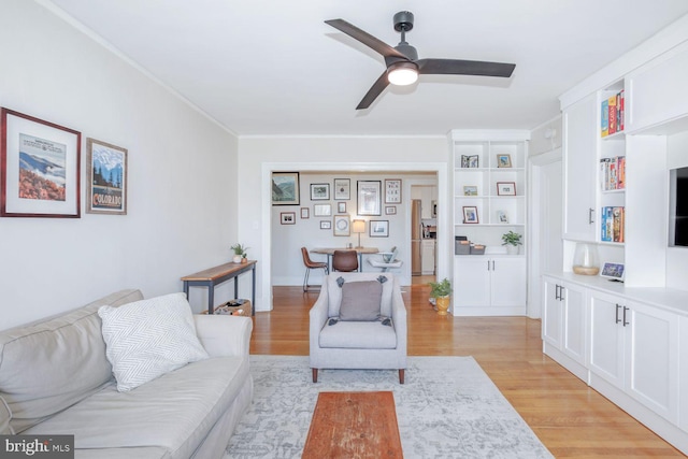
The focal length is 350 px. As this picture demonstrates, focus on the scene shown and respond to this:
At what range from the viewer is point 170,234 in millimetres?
3221

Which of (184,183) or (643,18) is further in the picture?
(184,183)

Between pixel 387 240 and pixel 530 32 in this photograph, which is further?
pixel 387 240

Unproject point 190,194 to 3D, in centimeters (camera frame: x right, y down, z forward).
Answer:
(-161, -37, 364)

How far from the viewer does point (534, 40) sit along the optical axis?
2.36 m

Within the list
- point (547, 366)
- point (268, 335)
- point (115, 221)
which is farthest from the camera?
point (268, 335)

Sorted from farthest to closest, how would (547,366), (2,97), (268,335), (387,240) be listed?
(387,240)
(268,335)
(547,366)
(2,97)

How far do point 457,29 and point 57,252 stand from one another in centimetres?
279

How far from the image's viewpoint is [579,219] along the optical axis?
3084 mm

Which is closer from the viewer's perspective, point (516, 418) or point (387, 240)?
point (516, 418)

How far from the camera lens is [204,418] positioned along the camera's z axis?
1561mm

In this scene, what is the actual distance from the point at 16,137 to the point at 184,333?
1.33 meters

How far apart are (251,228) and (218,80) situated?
2442 millimetres

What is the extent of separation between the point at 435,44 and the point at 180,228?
9.09 feet

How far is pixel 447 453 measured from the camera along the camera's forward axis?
192cm

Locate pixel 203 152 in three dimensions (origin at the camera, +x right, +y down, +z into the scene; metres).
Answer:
(-1.60, -0.88, 3.96)

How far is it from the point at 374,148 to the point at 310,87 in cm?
199

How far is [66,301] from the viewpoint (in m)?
2.05

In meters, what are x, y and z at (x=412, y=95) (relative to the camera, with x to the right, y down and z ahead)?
(0.67, -1.31, 3.38)

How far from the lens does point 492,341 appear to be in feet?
12.4

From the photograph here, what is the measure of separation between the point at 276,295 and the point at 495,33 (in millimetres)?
5283

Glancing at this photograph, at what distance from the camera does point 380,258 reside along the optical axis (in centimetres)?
710

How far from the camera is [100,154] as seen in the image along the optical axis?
233 cm
